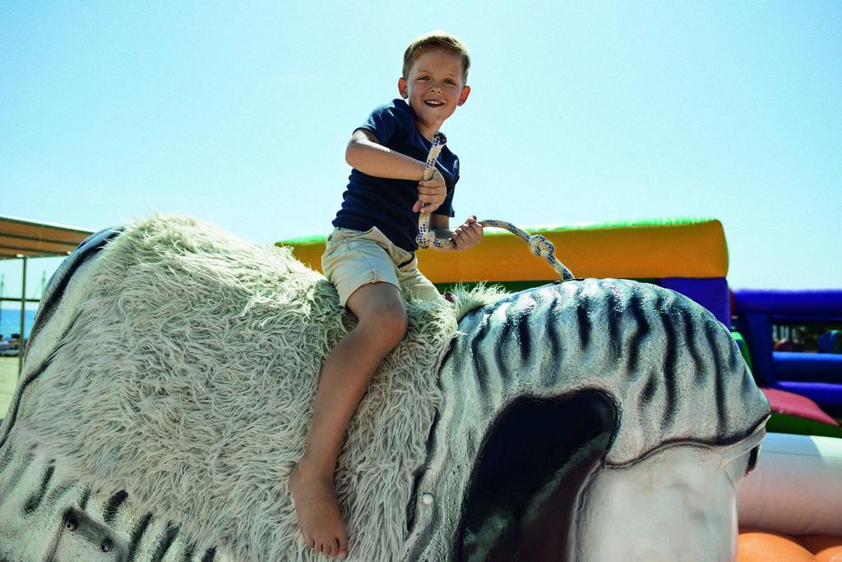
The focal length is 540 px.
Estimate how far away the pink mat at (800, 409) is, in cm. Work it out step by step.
Opposite edges: (761, 389), (839, 425)
Real span ≈ 36.3 cm
Apparent span = √((839 − 761)² + (425 − 389)²) = 86 px
Distance = focal length × real span / apparent span = 540 × 36.3 / 86 = 227.9 cm
